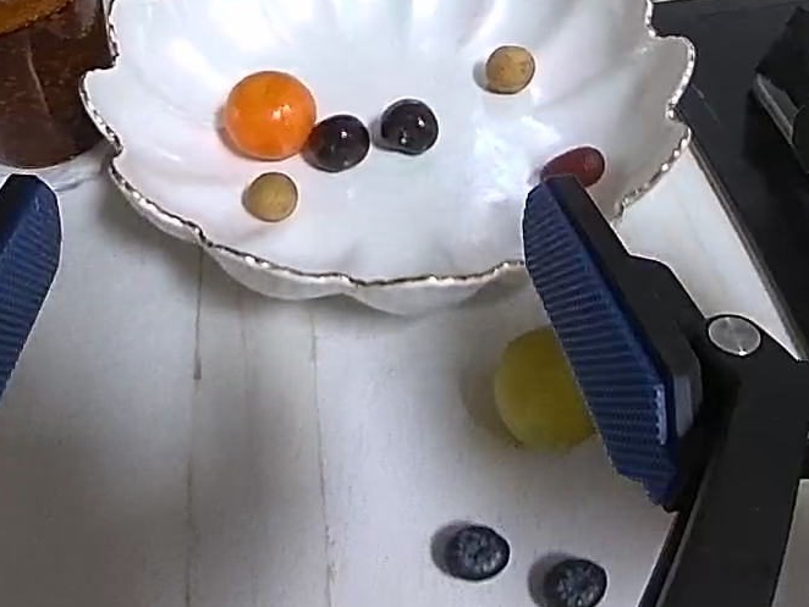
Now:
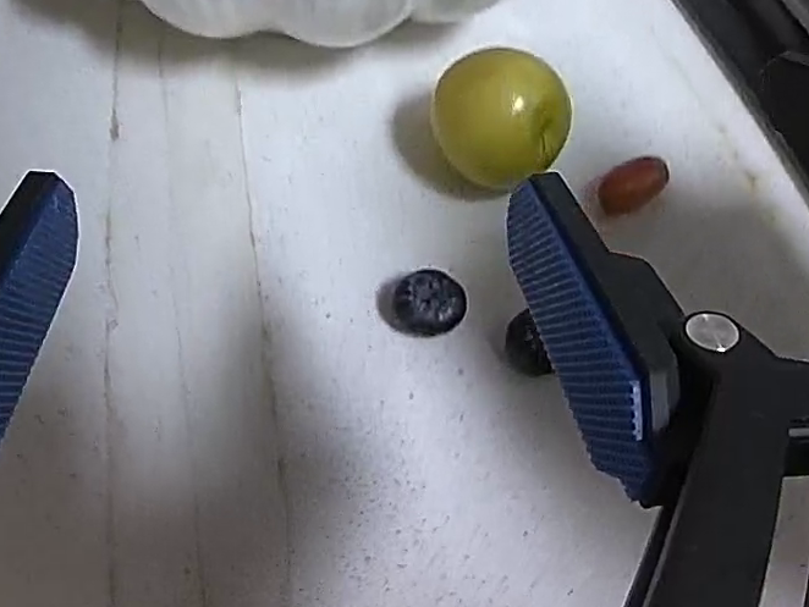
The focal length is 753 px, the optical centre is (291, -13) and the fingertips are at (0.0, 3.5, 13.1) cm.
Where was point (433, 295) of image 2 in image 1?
[480, 550]
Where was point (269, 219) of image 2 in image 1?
[337, 470]
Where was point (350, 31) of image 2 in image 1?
[424, 309]
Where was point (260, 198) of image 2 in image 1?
[331, 449]
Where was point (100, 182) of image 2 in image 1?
[183, 419]
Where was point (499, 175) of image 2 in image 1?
[551, 440]
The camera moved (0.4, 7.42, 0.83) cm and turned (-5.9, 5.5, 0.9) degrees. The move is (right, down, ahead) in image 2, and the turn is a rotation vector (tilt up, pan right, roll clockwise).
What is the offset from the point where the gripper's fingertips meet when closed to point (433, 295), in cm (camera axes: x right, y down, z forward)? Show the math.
Match in image 1: (480, 550)
Lens distortion: too large to triangulate
Depth by eye ≈ 20.8 cm
Right of the camera ≈ 4.2 cm
Down from the camera ≈ 9.2 cm
Offset = (right, down, depth) − fingertips = (4.2, 9.2, 20.8) − (0.0, 3.5, 13.1) = (4.2, 5.7, 7.7) cm
Would closing now pinch that exact spot? no
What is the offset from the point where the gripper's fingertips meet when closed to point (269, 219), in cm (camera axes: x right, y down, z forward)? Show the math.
Match in image 1: (337, 470)
Lens distortion: too large to triangulate
Depth by eye ≈ 24.7 cm
Right of the camera ≈ -0.7 cm
Down from the camera ≈ 7.9 cm
Offset = (right, down, depth) − fingertips = (-0.7, 7.9, 24.7) − (0.0, 3.5, 13.1) = (-0.7, 4.4, 11.6) cm
Would closing now pinch that exact spot? no
